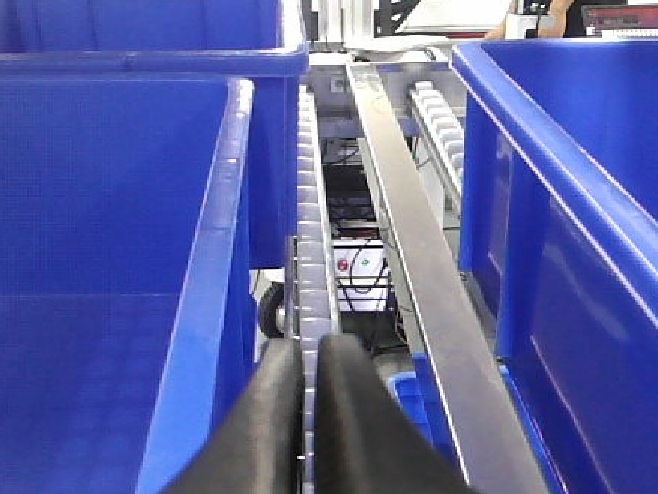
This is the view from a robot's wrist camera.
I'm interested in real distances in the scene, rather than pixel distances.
Q1. What's the length of the vector from the spot at pixel (461, 243) to the spot at pixel (232, 101)?
A1. 8 inches.

Q2. closer one? the spot at pixel (126, 341) / the spot at pixel (263, 415)
A2. The spot at pixel (263, 415).

Q3. Which is nearer in depth, the spot at pixel (232, 101) or the spot at pixel (397, 15)?
A3. The spot at pixel (232, 101).

Q4. Looking at this photo, is the spot at pixel (410, 189) or the spot at pixel (556, 433) farther from where the picture was taken?
A4. The spot at pixel (410, 189).

Q5. Need depth of the spot at pixel (461, 243) from the camera.
A5. 21 inches.

Q6. Quick check: how far is the spot at pixel (556, 433) from the spot at pixel (397, 15)?
A6. 78 inches.

